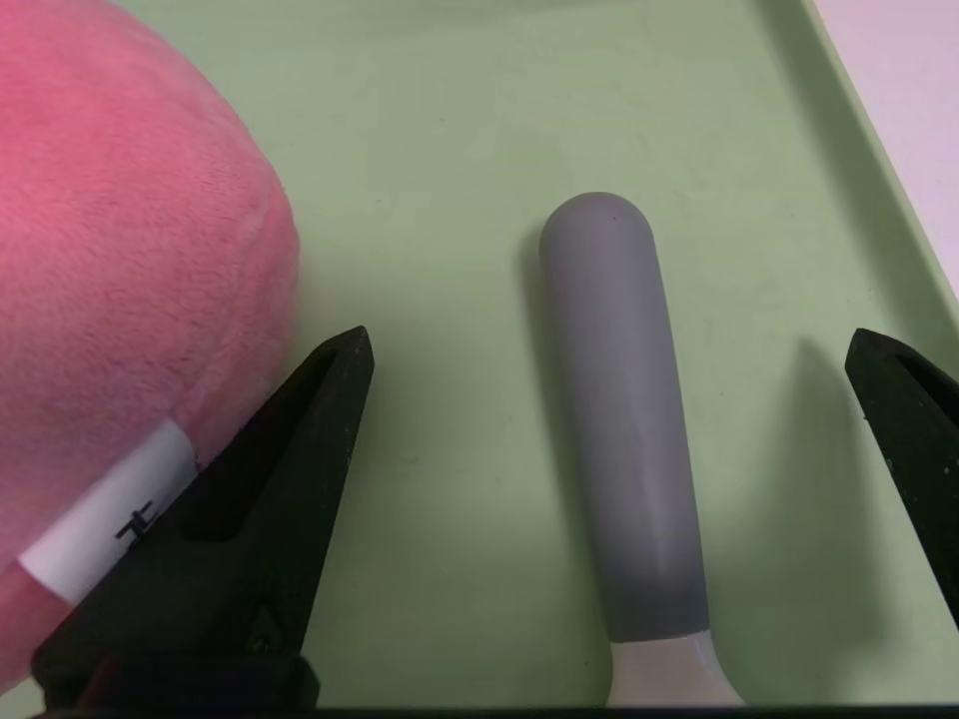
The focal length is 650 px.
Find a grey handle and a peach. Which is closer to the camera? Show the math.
Grey handle: pixel (618, 420), depth ≈ 11.6 cm
Peach: pixel (71, 250), depth ≈ 7.0 cm
Depths: 7.0 < 11.6
Closer: peach
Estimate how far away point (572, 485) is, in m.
0.130
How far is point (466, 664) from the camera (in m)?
0.119
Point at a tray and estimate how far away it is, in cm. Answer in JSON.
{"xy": [440, 151], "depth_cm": 15.8}
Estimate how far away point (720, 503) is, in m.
0.128
